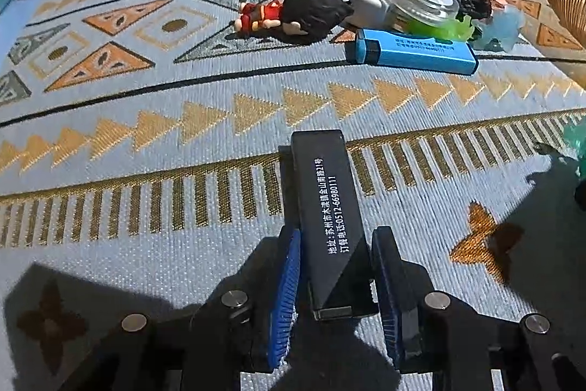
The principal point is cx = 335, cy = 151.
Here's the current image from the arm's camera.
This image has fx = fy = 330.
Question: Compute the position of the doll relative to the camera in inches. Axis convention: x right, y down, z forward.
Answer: (-0.9, -3.2, 7.6)

